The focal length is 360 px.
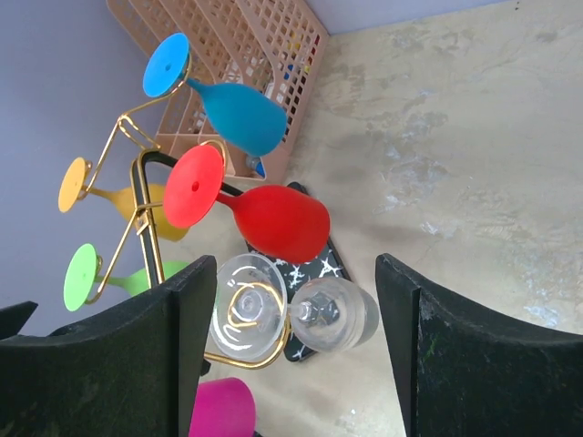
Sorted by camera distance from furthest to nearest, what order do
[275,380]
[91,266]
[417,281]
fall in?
[275,380]
[91,266]
[417,281]

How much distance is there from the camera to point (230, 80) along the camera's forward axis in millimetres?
721

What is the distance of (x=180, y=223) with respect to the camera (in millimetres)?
297

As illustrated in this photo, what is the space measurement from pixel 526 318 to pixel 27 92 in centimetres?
85.6

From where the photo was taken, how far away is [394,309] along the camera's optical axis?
121 mm

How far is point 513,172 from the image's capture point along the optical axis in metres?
0.44

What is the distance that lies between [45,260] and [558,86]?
90.1 cm

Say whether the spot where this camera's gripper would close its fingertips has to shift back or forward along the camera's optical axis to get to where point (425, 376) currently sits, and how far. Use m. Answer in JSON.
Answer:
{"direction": "back", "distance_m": 0.057}

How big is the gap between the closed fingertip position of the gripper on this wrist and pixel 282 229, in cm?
21.6

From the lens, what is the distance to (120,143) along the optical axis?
0.79 m

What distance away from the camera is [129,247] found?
826 mm

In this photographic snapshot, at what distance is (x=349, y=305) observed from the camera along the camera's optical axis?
0.30 m

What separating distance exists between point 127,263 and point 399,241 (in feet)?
2.08

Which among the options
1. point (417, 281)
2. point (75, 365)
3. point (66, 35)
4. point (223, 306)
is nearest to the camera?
point (75, 365)

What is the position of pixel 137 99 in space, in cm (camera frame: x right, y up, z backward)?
(-36.1, 27.8, -79.8)

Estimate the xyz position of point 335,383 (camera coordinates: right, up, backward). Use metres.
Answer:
(0.052, -0.222, -0.492)

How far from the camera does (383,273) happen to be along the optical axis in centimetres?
13.8

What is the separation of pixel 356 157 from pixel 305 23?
274 mm

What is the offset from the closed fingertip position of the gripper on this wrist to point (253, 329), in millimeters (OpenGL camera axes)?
(-28, -53, -84)

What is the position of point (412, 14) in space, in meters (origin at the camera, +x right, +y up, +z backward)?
(0.189, 0.346, -0.585)

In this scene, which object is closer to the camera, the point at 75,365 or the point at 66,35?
the point at 75,365

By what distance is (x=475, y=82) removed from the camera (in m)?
0.50

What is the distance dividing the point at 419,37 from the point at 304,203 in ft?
1.26

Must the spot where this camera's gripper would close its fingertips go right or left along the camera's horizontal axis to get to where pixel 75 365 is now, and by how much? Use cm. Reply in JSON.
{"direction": "left", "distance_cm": 3.4}

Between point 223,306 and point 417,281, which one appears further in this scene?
point 223,306

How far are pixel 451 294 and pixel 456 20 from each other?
1.932 ft

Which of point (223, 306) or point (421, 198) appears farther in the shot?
point (421, 198)
